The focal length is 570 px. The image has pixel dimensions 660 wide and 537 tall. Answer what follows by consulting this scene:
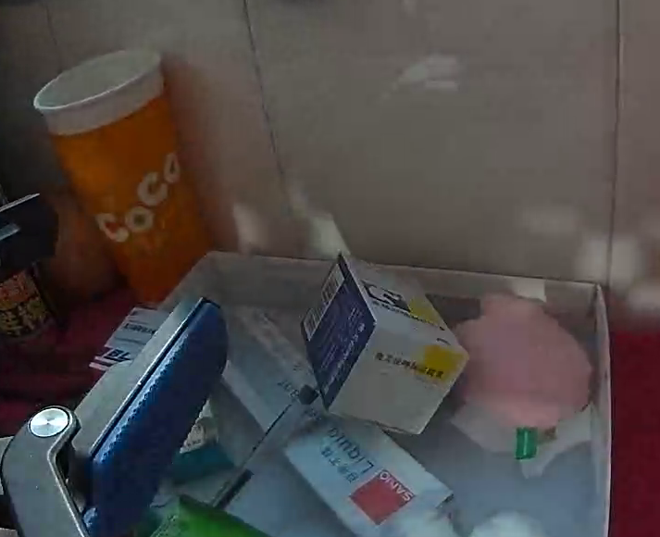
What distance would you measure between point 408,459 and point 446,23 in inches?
7.87

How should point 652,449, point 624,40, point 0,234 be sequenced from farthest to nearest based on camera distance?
point 652,449 → point 624,40 → point 0,234

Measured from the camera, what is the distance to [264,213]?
1.228 feet

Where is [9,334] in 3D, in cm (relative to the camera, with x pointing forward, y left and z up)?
(36.6, 23.4, -5.8)

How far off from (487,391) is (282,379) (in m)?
0.102

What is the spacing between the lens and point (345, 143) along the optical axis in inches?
12.30

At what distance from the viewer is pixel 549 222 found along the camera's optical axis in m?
0.286

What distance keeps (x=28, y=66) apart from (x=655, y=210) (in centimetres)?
46.8

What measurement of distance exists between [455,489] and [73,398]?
23.9cm

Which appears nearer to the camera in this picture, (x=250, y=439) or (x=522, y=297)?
(x=250, y=439)

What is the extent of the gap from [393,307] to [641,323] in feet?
0.500

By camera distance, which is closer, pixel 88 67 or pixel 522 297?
pixel 522 297

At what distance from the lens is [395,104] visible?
0.931 ft

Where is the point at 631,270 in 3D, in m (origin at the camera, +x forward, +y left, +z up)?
(0.281, -0.163, -0.006)

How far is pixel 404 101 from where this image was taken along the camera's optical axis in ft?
0.919

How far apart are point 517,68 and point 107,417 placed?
9.13 inches

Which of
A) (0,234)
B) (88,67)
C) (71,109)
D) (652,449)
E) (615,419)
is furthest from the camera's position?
(88,67)

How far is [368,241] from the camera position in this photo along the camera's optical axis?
34.9 cm

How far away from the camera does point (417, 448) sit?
27.6 cm

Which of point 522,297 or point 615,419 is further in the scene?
point 522,297

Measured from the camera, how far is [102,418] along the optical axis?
0.272ft

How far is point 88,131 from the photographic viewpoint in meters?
0.296

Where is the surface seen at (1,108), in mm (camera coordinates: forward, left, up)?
(461, 318, 127)
